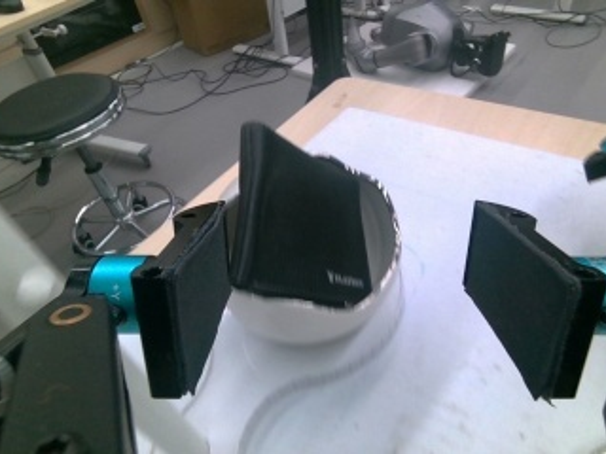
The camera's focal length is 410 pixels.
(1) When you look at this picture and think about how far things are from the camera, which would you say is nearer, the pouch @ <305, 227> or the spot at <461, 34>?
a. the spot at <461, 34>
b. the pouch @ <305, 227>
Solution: b. the pouch @ <305, 227>
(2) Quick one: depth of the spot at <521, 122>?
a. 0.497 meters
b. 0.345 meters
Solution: a. 0.497 meters
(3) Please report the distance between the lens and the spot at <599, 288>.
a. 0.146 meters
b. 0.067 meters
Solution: b. 0.067 meters
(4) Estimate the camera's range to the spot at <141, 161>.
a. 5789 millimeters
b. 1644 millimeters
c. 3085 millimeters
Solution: b. 1644 millimeters
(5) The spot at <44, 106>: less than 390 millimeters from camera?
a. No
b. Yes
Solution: a. No
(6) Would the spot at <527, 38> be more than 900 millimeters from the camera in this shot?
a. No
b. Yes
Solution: b. Yes
